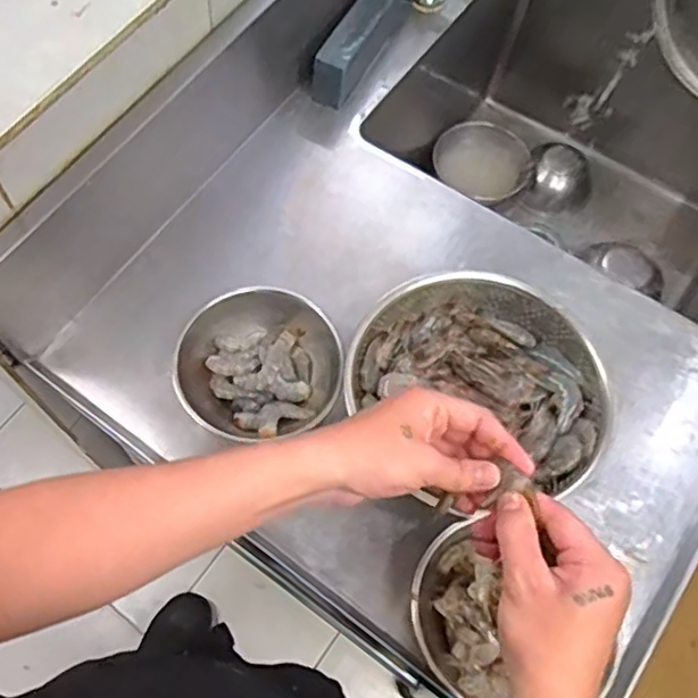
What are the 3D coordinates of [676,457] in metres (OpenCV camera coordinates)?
(0.343, 0.117, 0.778)

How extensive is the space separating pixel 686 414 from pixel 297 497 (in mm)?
524

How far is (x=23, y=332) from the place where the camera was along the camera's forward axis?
0.718 metres

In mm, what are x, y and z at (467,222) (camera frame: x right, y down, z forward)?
(142, -155, 874)

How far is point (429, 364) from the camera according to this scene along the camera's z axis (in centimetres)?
75.3

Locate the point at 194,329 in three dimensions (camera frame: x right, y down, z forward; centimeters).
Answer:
(-16.5, -2.1, 71.1)

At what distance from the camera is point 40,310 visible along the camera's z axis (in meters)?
0.729

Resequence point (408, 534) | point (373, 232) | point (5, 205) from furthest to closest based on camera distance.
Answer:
point (373, 232)
point (408, 534)
point (5, 205)

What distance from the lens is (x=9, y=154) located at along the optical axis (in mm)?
591

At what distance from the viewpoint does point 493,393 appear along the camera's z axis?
2.421 feet

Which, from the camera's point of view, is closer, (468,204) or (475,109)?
(468,204)

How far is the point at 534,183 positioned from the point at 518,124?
0.168 m

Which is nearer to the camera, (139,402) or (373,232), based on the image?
(139,402)

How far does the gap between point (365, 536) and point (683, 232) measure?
39.55 inches

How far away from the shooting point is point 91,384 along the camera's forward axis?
0.764m

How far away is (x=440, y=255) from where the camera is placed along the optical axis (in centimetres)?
85.9

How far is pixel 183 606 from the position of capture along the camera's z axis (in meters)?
1.486

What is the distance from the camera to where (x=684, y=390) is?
2.667ft

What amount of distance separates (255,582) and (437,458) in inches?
45.91

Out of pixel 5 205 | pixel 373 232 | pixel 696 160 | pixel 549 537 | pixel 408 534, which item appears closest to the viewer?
pixel 549 537

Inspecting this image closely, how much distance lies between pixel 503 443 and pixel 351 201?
0.460 metres

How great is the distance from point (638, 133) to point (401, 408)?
1278 millimetres

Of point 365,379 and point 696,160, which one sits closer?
point 365,379
